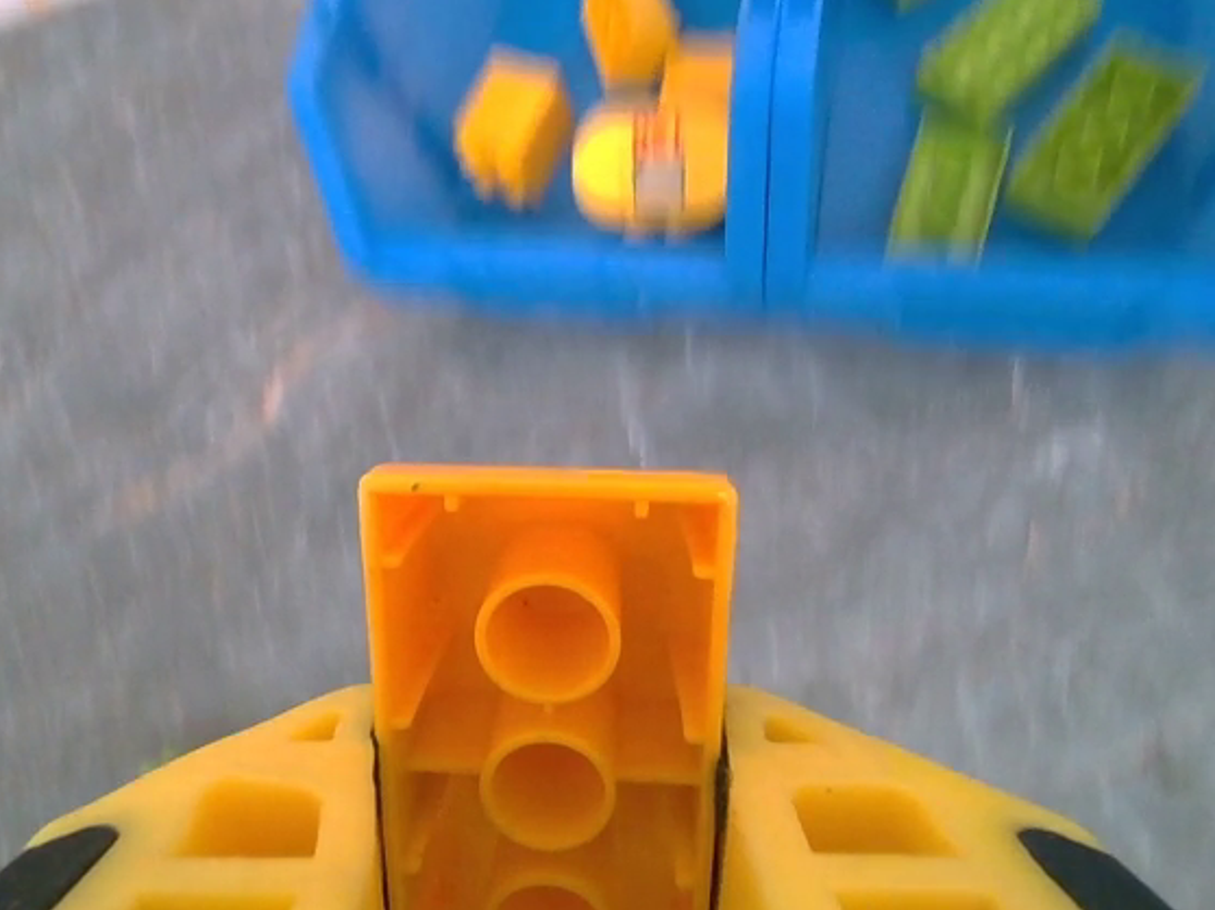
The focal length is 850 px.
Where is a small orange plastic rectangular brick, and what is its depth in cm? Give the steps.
Pixel: (549, 608)
Endpoints: (375, 705), (721, 705)
Size in the image = 721 - 375 = 346 px
Actual size ~ 3.2 cm
Distance = focal length * actual size / size in the image = 850 * 3.2 / 346 = 7.9 cm
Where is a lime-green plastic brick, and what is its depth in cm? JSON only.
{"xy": [1039, 9], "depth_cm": 30.9}
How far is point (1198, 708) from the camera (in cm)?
25.8
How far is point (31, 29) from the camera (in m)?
0.484
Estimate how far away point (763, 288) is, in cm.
27.3
